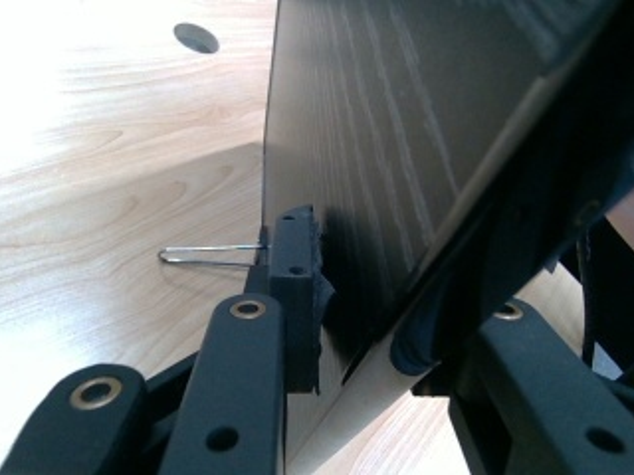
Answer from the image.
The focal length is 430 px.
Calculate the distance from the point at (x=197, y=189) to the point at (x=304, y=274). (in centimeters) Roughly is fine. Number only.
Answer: 28
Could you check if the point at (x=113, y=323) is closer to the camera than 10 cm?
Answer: no
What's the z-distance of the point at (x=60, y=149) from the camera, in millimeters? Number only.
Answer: 302
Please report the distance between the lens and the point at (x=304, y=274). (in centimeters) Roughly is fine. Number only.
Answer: 9
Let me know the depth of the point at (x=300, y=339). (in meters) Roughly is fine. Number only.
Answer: 0.09
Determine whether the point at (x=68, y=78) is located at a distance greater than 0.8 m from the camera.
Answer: no
